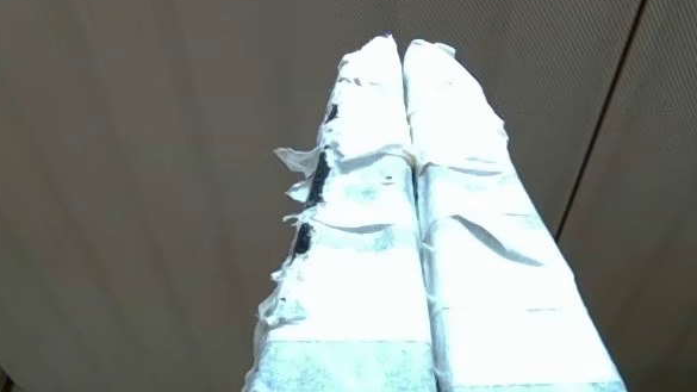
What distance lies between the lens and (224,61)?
0.341 m

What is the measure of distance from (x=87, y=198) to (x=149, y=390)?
31.2 centimetres

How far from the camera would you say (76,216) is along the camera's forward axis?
463 millimetres

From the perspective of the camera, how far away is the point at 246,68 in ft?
1.131

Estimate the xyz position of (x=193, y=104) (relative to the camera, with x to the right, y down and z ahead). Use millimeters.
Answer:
(-74, -44, 369)

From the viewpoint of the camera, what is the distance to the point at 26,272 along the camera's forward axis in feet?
1.742

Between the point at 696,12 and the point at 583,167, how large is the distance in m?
0.110

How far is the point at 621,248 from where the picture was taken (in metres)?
0.456

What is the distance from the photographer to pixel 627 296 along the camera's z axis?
1.646 ft

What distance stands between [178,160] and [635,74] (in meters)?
0.228

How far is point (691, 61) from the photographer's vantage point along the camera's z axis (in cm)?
32.4

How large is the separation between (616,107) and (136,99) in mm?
223

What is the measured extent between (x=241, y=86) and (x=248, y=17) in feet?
0.147

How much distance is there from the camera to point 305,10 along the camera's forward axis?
31.3 centimetres

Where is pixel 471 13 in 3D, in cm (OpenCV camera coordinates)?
(5.0, -7.3, 30.8)

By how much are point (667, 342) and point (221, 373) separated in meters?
0.348

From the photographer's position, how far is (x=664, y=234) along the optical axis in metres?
0.440

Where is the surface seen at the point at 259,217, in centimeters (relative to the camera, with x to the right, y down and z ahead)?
(-5.1, 1.2, 45.3)
